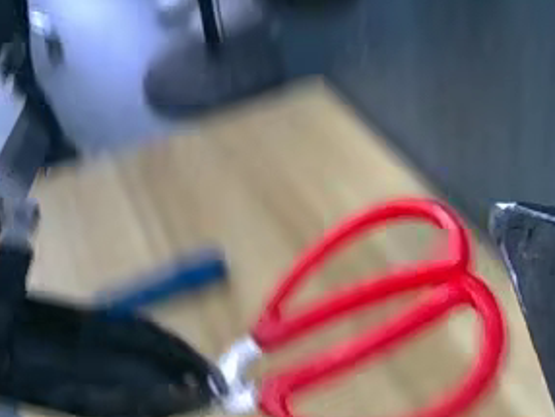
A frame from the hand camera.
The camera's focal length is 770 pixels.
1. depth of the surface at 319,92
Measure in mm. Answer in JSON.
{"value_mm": 606}
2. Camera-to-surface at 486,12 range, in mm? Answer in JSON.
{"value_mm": 414}
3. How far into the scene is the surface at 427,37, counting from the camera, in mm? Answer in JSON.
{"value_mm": 488}
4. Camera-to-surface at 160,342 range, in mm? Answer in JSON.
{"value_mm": 253}
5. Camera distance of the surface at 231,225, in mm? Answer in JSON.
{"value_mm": 492}
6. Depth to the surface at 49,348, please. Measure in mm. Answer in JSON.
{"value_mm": 233}
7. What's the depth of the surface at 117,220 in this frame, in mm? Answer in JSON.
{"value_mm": 510}
